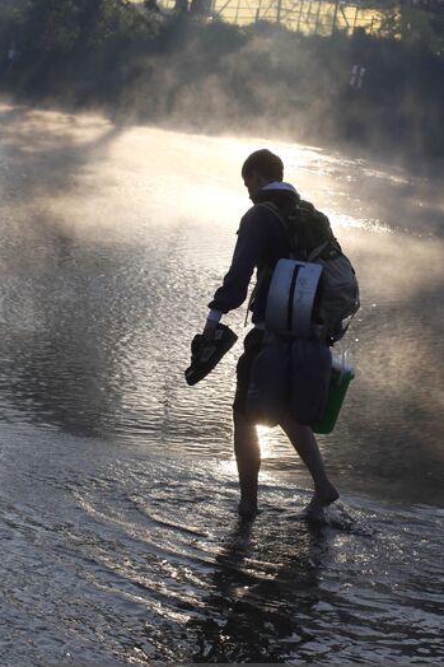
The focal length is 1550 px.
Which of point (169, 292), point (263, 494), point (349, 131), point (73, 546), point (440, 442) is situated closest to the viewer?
point (73, 546)

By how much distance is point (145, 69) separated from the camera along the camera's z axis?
3757cm

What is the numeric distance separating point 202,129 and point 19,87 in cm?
660

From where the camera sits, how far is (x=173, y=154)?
25250 millimetres

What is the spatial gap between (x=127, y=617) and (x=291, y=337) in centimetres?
169

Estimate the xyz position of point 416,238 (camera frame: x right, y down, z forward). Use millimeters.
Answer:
(2347, -1140, 18546)

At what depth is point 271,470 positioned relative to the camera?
7844mm

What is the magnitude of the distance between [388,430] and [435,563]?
2631 mm

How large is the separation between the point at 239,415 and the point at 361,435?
2299mm

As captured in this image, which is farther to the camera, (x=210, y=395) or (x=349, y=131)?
(x=349, y=131)

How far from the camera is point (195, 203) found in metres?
18.9

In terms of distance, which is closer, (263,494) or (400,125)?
(263,494)

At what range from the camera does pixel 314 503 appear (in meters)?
6.81

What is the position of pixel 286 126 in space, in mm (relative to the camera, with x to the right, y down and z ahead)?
(1455, -4650, 34599)

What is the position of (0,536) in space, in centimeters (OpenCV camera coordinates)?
(-85, 78, 608)

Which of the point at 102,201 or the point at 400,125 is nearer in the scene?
the point at 102,201

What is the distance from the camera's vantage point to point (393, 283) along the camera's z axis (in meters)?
15.0

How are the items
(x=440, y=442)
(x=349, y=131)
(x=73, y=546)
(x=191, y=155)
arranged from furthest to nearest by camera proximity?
(x=349, y=131) > (x=191, y=155) > (x=440, y=442) > (x=73, y=546)

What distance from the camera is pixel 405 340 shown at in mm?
12048

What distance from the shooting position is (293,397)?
656cm

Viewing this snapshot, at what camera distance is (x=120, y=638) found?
510cm

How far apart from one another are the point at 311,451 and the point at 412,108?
30917 mm

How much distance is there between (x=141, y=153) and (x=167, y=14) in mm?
17497
